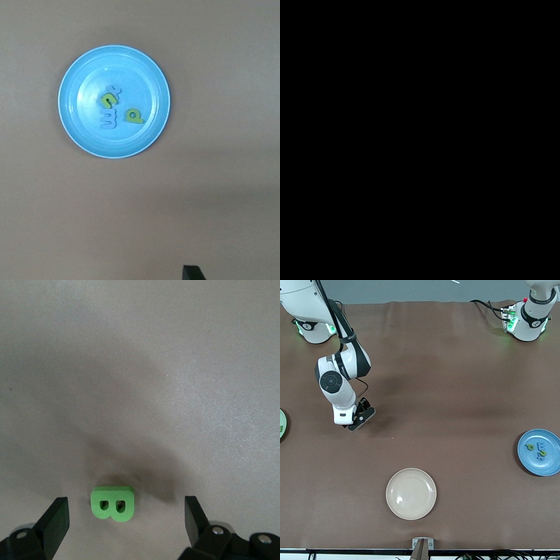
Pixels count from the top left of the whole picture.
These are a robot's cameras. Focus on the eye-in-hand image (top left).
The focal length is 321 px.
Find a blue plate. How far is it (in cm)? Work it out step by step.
Location: (88, 121)
Edge pixels: (114, 45), (114, 158)
Size in the image = 158 − 45 = 113 px
Real size ≈ 19.8 cm
Depth = focal length × real size ÷ size in the image = 321 × 19.8 ÷ 113 = 56.2 cm
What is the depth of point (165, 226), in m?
0.624
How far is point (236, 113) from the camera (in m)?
0.589
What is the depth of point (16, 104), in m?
0.596
